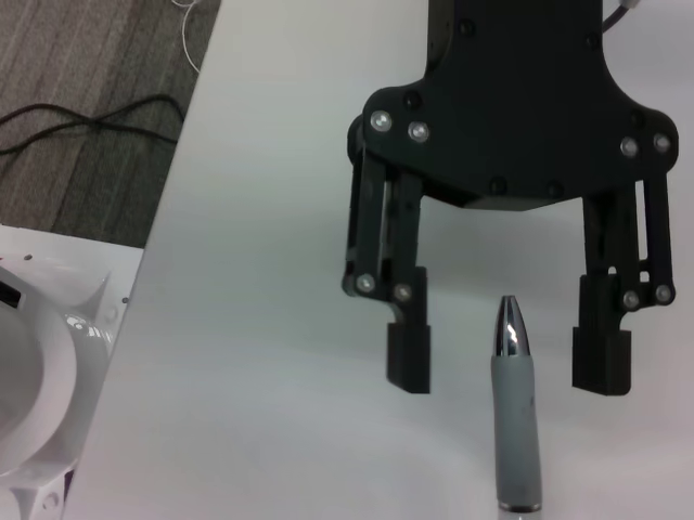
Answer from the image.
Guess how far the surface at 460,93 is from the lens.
164 millimeters
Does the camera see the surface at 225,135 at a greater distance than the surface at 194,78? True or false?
false
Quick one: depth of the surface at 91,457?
249 millimeters
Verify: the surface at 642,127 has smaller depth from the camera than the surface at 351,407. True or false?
true
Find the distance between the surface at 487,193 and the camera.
162 millimeters
